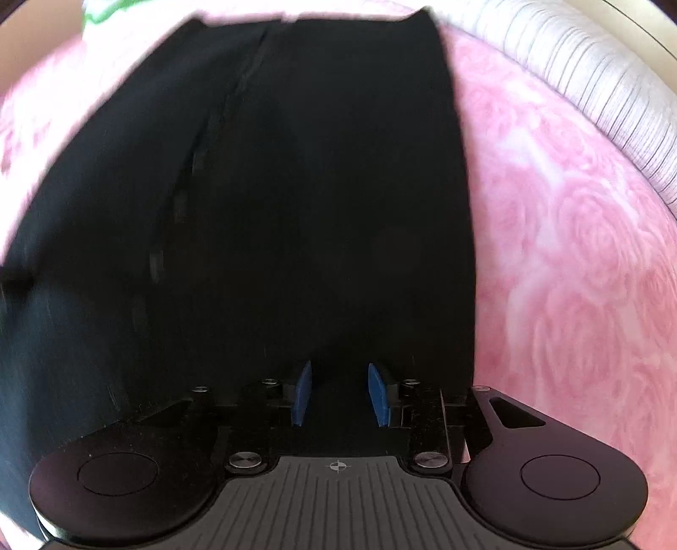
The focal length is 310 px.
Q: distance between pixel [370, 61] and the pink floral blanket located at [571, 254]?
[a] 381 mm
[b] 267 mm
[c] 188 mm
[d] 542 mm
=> c
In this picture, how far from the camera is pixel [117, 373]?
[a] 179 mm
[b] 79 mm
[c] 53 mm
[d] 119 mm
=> d
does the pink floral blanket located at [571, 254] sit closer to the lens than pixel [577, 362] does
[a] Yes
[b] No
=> b
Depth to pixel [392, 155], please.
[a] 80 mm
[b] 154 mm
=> b
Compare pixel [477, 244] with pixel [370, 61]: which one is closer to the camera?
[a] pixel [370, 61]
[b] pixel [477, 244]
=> b
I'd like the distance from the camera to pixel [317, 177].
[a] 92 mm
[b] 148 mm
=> b
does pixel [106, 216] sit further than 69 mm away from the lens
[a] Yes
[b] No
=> a
